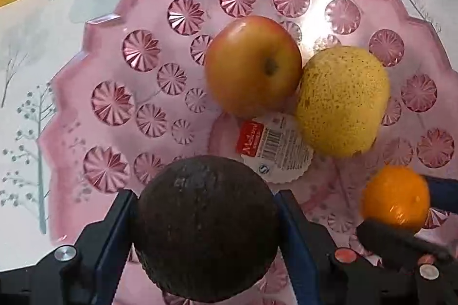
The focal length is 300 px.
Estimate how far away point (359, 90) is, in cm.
15.1
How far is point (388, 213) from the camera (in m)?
0.12
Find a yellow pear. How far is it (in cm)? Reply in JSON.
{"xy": [344, 101], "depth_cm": 15.3}
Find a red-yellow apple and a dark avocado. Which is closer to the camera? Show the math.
Red-yellow apple: pixel (253, 65), depth ≈ 17.1 cm
Dark avocado: pixel (206, 227), depth ≈ 8.5 cm
Comparison: 8.5 < 17.1
Answer: dark avocado
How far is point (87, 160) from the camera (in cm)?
15.9
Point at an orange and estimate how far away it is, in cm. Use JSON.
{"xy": [395, 198], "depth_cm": 11.9}
